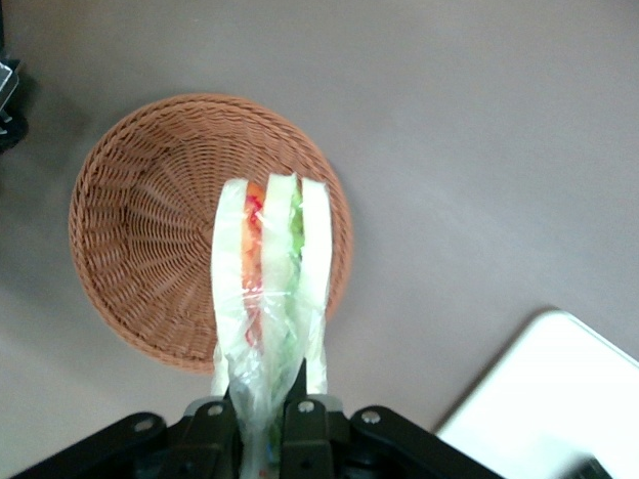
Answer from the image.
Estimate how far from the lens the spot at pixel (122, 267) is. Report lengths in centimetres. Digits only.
45.3
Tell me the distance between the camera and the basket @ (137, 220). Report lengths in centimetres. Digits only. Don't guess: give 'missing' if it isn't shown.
44.7
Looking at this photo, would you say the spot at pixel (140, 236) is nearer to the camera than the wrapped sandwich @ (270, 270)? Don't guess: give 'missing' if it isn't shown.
Nope.
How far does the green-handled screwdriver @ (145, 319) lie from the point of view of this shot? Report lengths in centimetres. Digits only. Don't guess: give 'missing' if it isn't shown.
missing
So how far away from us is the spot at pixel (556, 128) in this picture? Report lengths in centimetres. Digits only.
42.9
